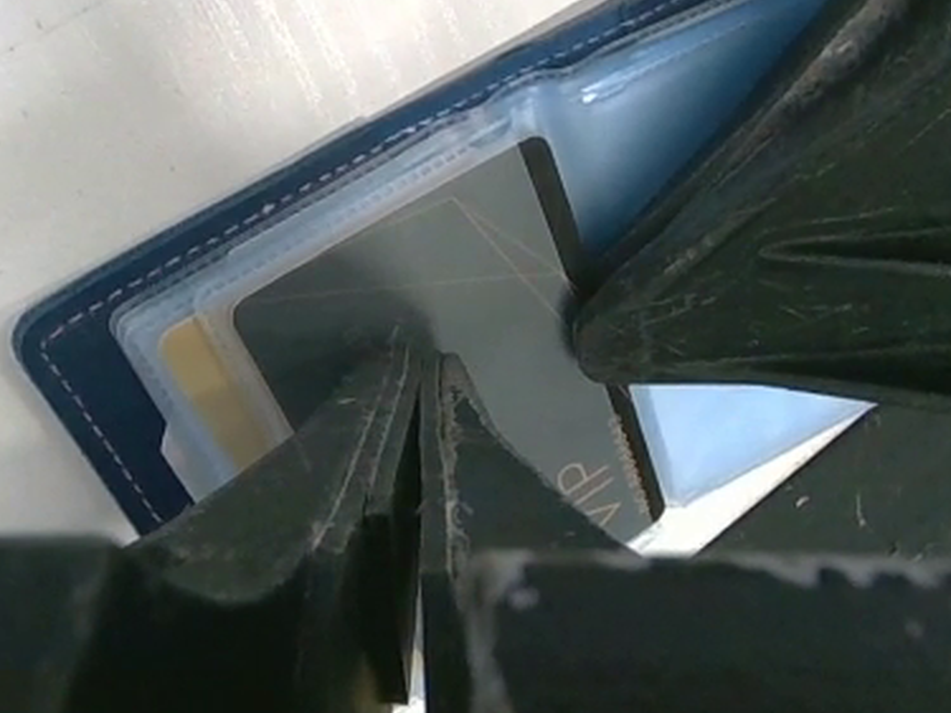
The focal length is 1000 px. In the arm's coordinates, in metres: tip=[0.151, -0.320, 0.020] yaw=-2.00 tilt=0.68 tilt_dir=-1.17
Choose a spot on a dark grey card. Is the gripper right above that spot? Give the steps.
Dark grey card: pixel (462, 270)
Spot straight below the gripper: (382, 327)
Gap right in the picture ≈ 0.012 m
Gap up in the picture ≈ 0.011 m
Picture right, in the arm's axes = (cos(yaw), sin(yaw)) = (cos(-2.00), sin(-2.00)) = (-0.416, -0.909)
Picture up, in the arm's axes = (-sin(yaw), cos(yaw)) = (0.909, -0.416)
Move = gap right × picture right + gap up × picture up = 0.012 × (-0.416, -0.909) + 0.011 × (0.909, -0.416) = (0.005, -0.015) m
Goal = tip + move = (0.151, -0.320) + (0.005, -0.015) = (0.156, -0.335) m
Length of the move = √(0.005² + (-0.015)²) = 0.016 m
Lined up (within 0.02 m)? 0.016 < 0.02, so yes
